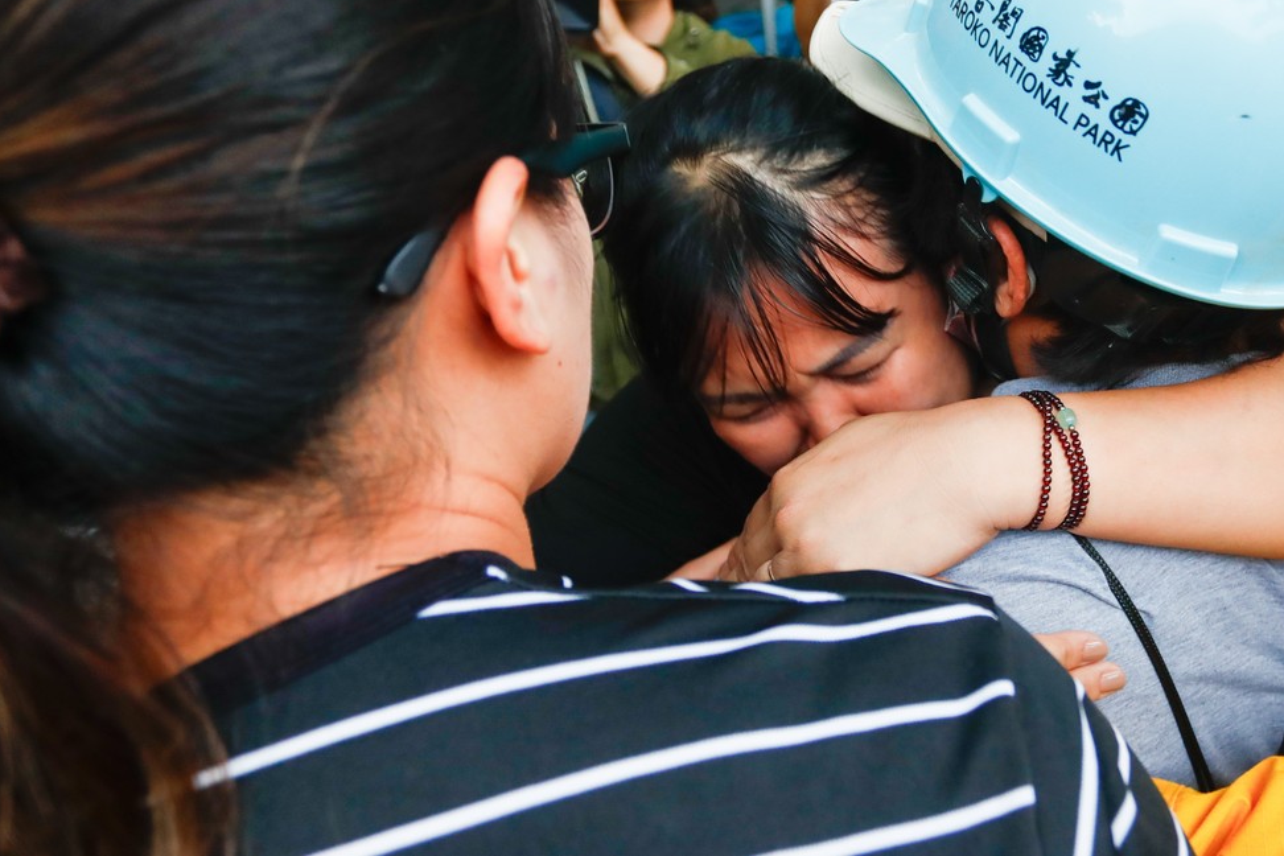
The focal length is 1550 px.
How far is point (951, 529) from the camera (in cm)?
73.8
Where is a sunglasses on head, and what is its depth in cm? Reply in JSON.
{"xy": [542, 164], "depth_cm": 58.9}
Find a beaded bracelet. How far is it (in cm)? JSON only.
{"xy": [1073, 455], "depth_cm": 73.8}
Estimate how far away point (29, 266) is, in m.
0.477
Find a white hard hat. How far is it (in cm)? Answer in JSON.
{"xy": [1160, 53], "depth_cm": 72.2}
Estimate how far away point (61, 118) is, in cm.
46.9
